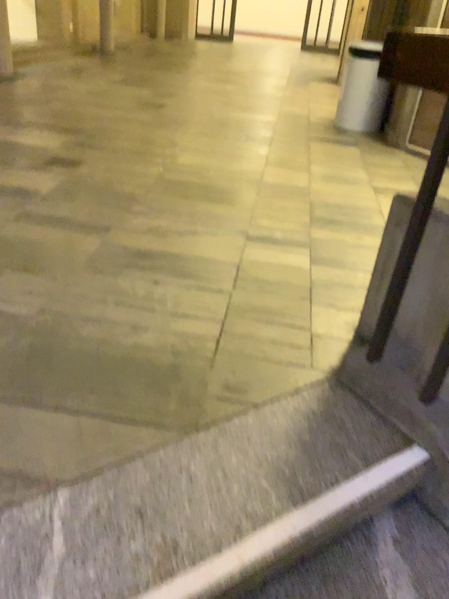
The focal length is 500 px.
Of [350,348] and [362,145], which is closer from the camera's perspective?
[350,348]

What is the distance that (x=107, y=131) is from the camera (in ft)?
12.7

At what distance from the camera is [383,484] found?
3.95 ft

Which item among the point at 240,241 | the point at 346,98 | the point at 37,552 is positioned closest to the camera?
the point at 37,552

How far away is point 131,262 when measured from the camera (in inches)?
79.9

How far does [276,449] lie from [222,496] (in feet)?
0.66

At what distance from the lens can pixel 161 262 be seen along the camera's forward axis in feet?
6.76

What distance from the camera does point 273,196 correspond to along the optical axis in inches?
115

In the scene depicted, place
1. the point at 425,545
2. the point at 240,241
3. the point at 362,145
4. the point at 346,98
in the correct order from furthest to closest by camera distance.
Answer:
the point at 346,98 → the point at 362,145 → the point at 240,241 → the point at 425,545

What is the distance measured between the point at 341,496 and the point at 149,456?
18.0 inches

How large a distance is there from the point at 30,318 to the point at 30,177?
1452 millimetres

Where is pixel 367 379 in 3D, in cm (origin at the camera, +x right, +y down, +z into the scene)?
(41, 25, 145)

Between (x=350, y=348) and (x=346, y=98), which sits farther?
(x=346, y=98)

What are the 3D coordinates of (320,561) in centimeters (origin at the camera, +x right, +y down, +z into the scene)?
(23, 63, 117)

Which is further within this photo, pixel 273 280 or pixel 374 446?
pixel 273 280

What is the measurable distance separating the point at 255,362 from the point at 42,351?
641 mm

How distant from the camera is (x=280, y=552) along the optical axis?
1.04m

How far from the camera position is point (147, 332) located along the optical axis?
1.63m

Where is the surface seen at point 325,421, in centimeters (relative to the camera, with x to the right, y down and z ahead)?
(28, 35, 136)

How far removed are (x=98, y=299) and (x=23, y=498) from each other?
0.80 metres

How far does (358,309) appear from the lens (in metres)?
1.89

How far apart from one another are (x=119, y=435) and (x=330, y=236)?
160cm

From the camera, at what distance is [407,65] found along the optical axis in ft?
3.79
